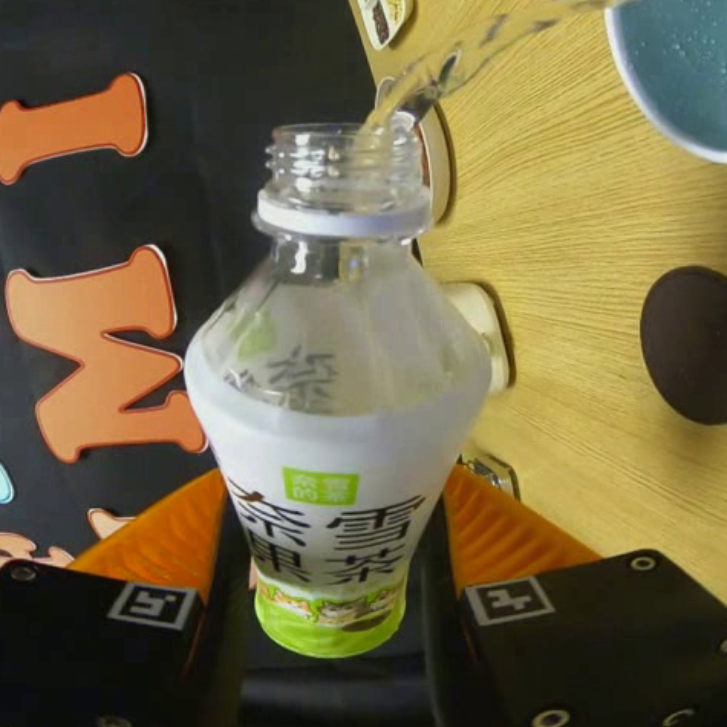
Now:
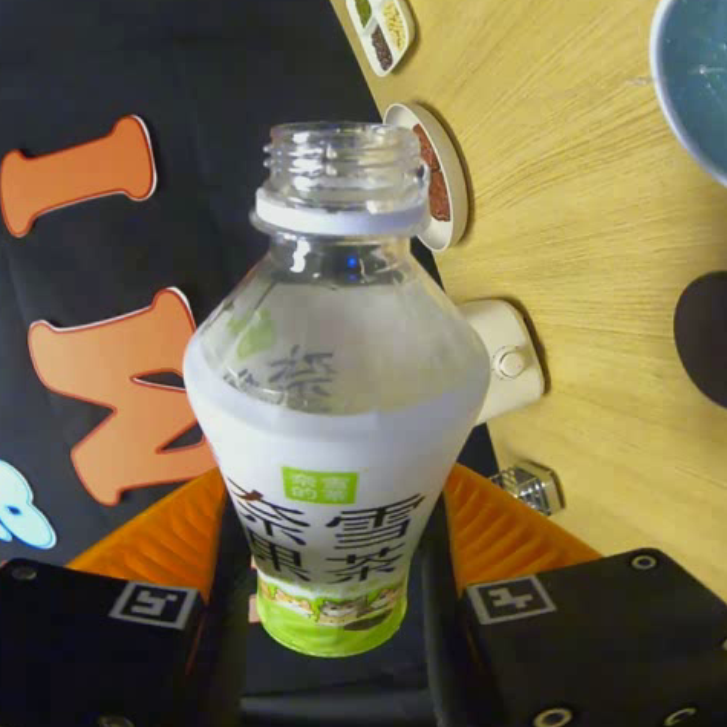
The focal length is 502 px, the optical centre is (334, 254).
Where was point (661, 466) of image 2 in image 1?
[616, 470]
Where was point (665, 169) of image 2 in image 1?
[641, 152]
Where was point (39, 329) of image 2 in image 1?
[16, 278]
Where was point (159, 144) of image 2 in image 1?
[154, 102]
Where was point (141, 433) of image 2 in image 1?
[107, 391]
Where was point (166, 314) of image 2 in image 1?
[142, 271]
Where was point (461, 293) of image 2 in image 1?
[439, 277]
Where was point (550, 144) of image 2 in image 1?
[531, 123]
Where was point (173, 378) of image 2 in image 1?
[143, 340]
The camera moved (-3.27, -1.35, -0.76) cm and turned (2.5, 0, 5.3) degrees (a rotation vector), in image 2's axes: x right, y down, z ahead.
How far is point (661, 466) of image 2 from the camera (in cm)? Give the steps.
Match in image 1: (616, 470)
Lens distortion: too large to triangulate
Estimated depth ≈ 33.2 cm
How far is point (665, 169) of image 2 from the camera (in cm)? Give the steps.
Match in image 1: (641, 152)
Lens distortion: too large to triangulate
Estimated depth ≈ 26.7 cm
